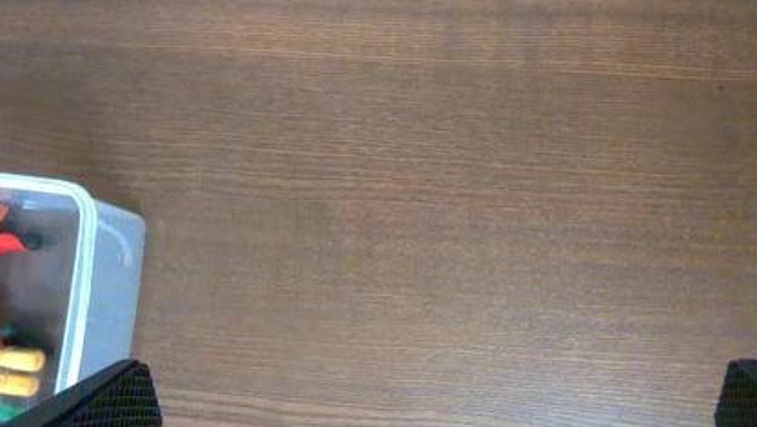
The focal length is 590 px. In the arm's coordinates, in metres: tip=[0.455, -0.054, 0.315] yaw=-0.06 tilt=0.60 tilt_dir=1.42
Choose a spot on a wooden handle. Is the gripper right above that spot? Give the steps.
Wooden handle: at (13, 358)
Going straight down, the gripper lands at: (403, 299)
Error right in the image ≈ -0.243 m
Error up in the image ≈ -0.037 m
Image right, in the arm's axes = (cos(yaw), sin(yaw)) = (cos(-0.06), sin(-0.06)) = (0.998, -0.060)
Image up, in the arm's axes = (-sin(yaw), cos(yaw)) = (0.060, 0.998)
Move = error right × image right + error up × image up = -0.243 × (0.998, -0.060) + (-0.037) × (0.060, 0.998) = (-0.245, -0.022) m
Goal = tip + move = (0.455, -0.054) + (-0.245, -0.022) = (0.210, -0.076) m
Distance to move = √((-0.245)² + (-0.022)²) = 0.246 m
Lined up (within 0.02 m)? 0.246 ≥ 0.02, so no
